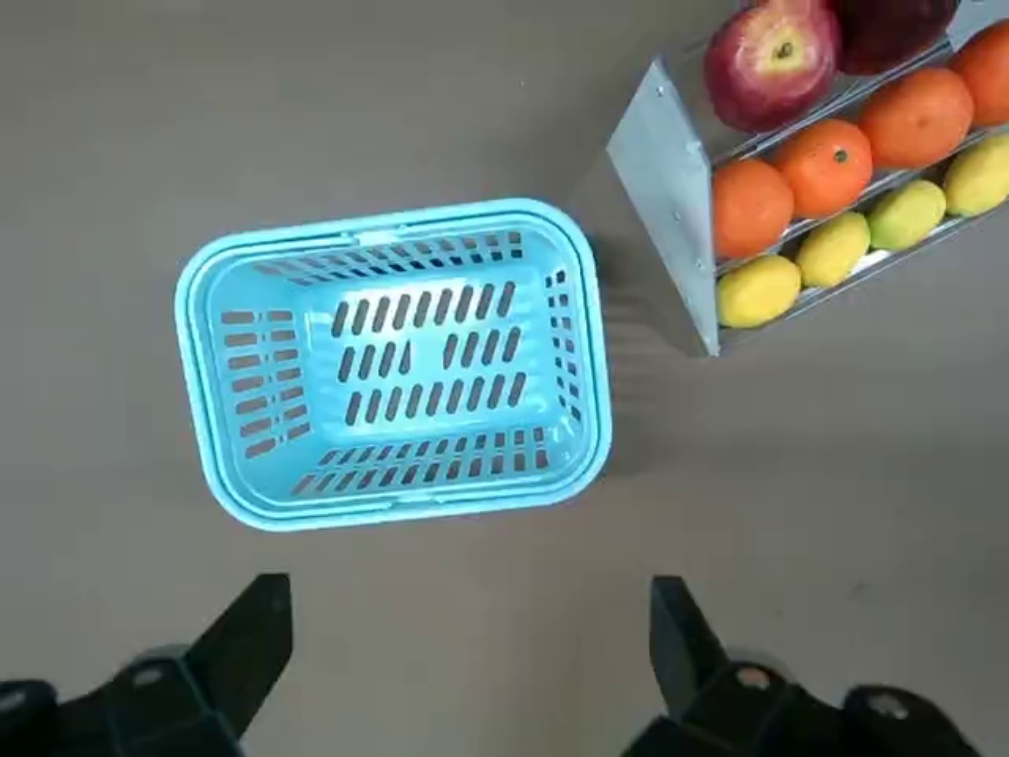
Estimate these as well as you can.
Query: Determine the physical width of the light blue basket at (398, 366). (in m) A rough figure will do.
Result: 0.32 m
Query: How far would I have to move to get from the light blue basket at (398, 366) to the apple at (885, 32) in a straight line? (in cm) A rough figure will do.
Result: 48 cm
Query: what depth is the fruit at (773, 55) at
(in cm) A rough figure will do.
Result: 36 cm
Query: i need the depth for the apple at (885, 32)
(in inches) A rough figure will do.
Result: 14 in
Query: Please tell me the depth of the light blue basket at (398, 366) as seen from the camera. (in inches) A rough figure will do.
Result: 25 in
